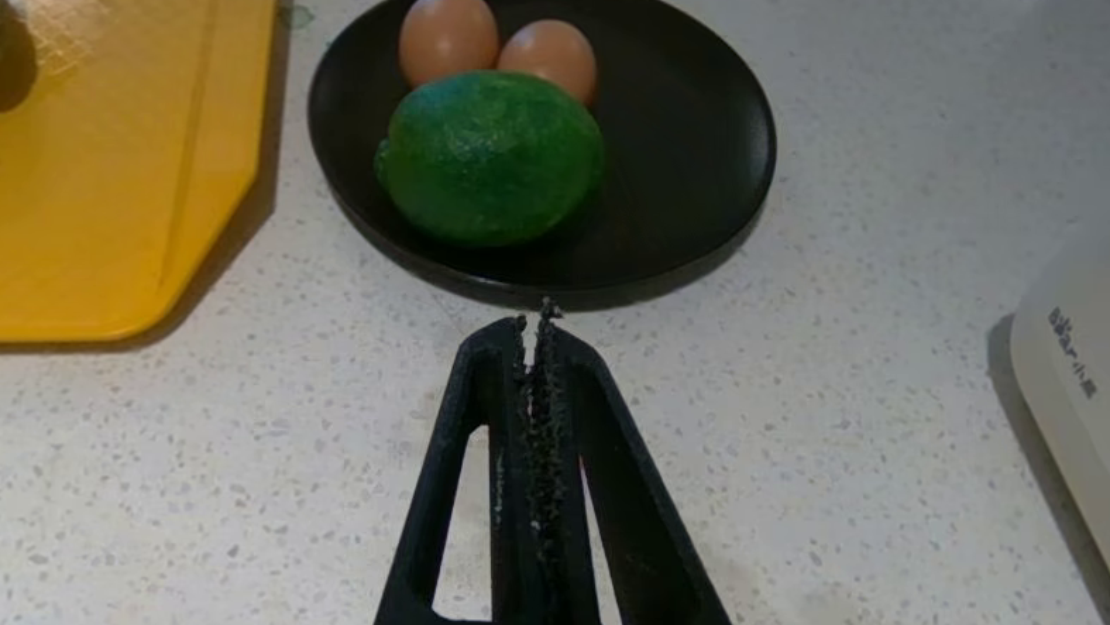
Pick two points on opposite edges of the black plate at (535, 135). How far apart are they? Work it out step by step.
Physical size ≈ 19.8 cm
Endpoints: (308, 123), (775, 149)
Size in the image = √((775 − 308)² + (149 − 123)²) = 468 px
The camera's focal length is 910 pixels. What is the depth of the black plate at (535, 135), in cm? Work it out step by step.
Depth = focal length × physical size / size in the image = 910 × 19.8 / 468 = 38.5 cm
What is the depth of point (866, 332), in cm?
36.1
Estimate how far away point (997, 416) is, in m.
0.34
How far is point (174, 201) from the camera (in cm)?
37.6
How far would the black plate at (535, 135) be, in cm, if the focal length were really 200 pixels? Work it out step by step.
Depth = focal length × physical size / size in the image = 200 × 19.8 / 468 = 8.5 cm
